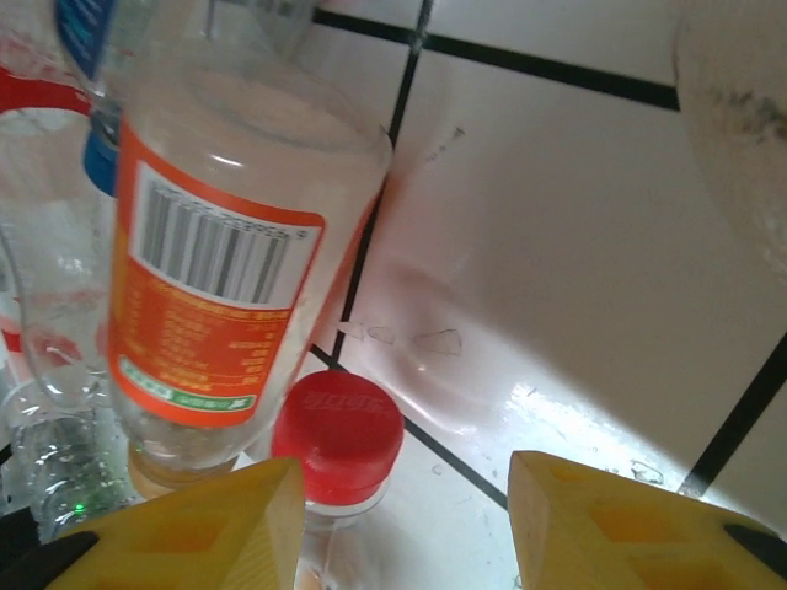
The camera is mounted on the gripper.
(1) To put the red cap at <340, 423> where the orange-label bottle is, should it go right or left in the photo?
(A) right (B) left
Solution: B
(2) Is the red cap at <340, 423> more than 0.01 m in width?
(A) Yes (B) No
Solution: A
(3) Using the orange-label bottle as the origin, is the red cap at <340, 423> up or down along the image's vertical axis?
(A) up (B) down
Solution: B
